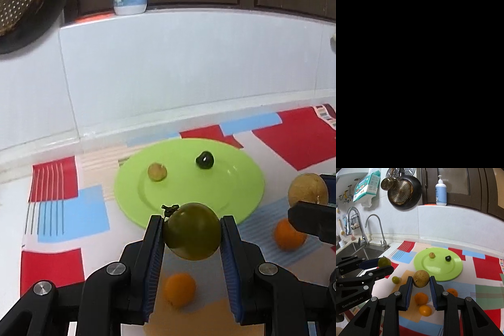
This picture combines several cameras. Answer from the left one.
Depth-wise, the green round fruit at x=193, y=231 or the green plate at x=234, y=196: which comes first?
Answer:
green round fruit
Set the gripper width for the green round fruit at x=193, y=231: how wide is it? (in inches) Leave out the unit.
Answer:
1.0
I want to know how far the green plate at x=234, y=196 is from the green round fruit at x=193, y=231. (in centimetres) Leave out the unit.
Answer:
25.0
